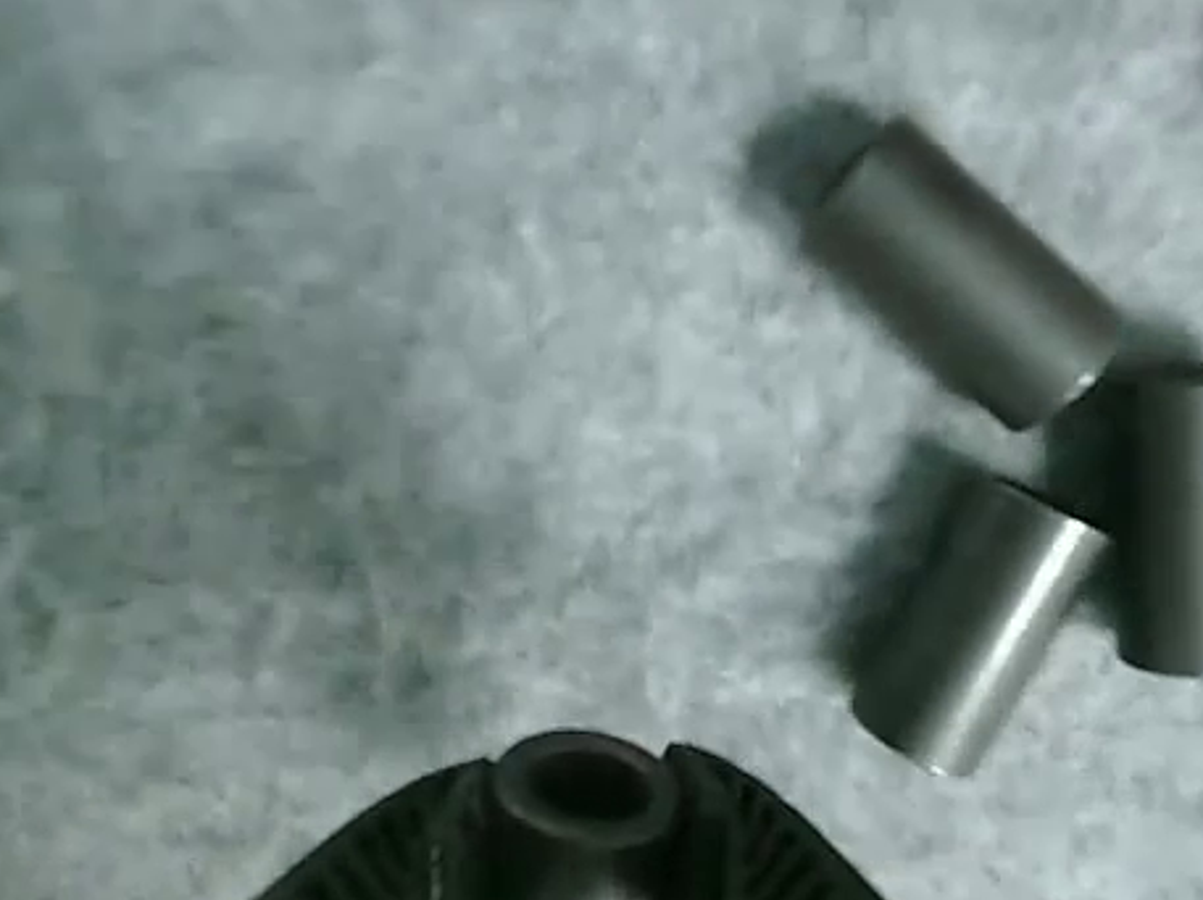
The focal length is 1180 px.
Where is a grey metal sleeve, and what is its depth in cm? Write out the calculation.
Position in the image: (988, 303)
Endpoints: (842, 173), (1082, 391)
Span in the image = sqrt((1082 - 842)^2 + (391 - 173)^2) = 324 px
Actual span: about 3.5 cm
Depth = focal length * actual span / span in the image = 1180 * 3.5 / 324 = 12.7 cm
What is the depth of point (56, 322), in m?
0.150
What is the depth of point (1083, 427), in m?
0.144
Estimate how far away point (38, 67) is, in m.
0.143
